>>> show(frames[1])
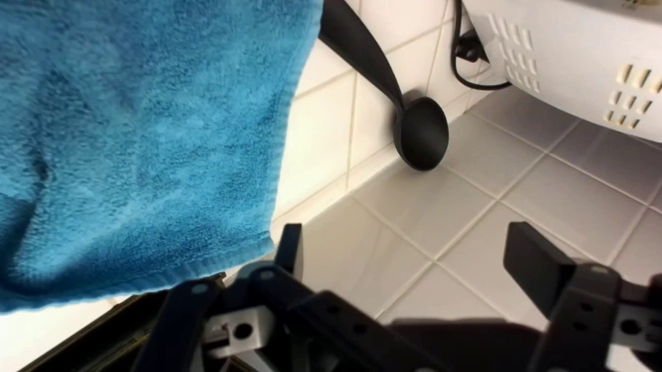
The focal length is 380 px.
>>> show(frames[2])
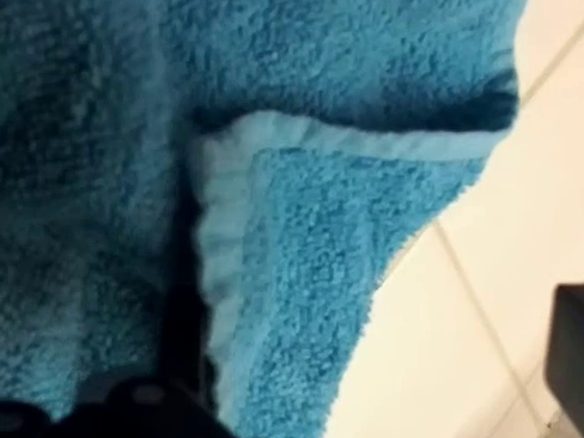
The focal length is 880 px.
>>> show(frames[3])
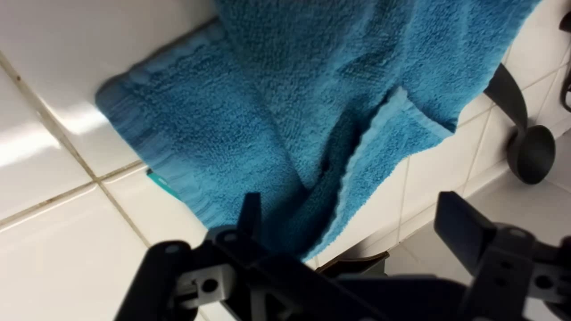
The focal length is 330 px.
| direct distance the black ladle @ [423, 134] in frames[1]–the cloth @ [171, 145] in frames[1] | 26.3 cm. |
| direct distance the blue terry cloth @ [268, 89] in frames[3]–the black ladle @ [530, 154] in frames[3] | 38.7 cm. |
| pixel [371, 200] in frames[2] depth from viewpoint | 20.3 cm. |
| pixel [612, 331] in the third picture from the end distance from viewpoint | 8.5 cm. |
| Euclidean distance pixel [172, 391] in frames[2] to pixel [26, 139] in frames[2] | 4.7 cm. |
